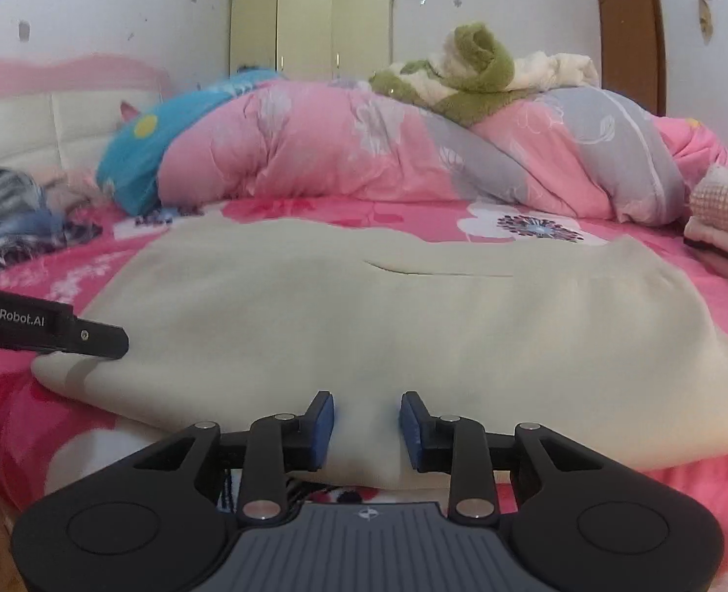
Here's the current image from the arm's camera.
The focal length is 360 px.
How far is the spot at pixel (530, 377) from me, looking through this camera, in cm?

15.9 cm

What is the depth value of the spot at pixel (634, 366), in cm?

15.4 cm

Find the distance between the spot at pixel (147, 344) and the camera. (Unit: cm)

17.4 cm

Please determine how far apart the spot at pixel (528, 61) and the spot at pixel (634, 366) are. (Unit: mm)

618 mm

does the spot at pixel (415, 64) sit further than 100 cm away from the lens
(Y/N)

N

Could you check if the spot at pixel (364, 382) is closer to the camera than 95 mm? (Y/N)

N

